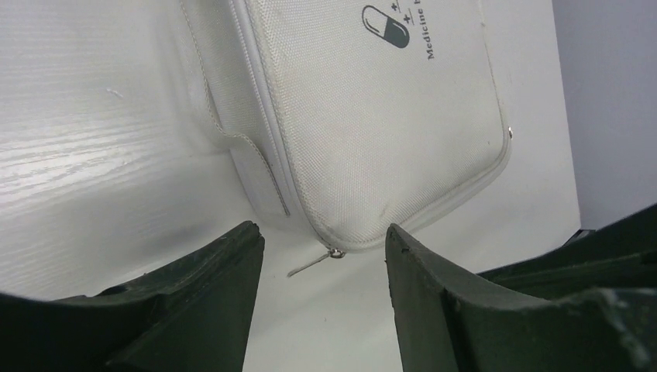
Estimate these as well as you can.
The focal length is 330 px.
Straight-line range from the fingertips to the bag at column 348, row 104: 0.082 m.
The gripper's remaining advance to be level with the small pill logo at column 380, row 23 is 0.134 m.
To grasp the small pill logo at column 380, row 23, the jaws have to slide right.
